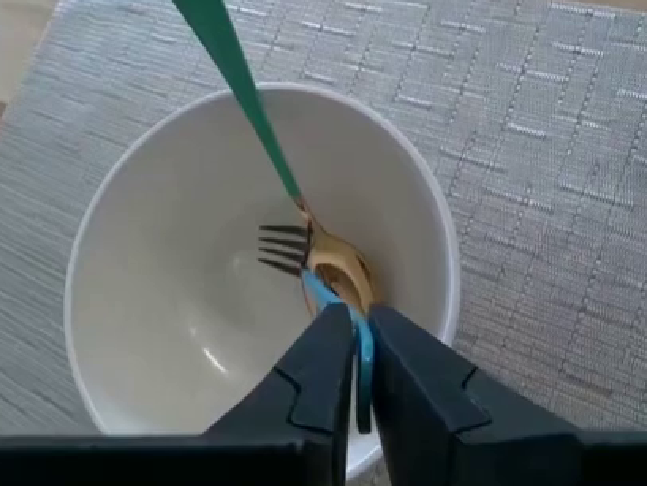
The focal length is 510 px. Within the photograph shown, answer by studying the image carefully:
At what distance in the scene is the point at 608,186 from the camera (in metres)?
0.212

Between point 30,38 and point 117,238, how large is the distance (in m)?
0.232

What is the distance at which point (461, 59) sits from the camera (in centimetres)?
24.1

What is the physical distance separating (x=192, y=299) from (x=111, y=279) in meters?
0.038

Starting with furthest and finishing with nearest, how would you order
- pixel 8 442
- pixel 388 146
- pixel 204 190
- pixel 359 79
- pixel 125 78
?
pixel 125 78 → pixel 359 79 → pixel 204 190 → pixel 388 146 → pixel 8 442

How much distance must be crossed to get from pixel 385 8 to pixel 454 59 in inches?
1.86

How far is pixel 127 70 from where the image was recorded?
11.62 inches

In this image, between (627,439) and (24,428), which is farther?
(24,428)

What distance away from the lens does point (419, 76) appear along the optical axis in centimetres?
24.5

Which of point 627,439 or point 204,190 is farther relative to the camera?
point 204,190

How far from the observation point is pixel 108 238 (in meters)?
0.195

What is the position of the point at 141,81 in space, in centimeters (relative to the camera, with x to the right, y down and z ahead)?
(-10.4, -9.2, 29.0)

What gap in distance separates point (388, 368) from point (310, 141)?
0.121 metres

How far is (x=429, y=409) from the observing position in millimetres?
66

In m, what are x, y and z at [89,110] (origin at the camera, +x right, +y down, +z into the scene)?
(-0.137, -0.078, 0.296)

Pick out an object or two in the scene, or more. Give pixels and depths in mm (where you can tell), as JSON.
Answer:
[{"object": "green-handled fork", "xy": [247, 100]}, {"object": "blue handle", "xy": [364, 356], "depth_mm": 97}, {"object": "bowl", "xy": [179, 250], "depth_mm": 216}]

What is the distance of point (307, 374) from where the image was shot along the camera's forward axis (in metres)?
0.073

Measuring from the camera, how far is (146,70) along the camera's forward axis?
29.1 cm
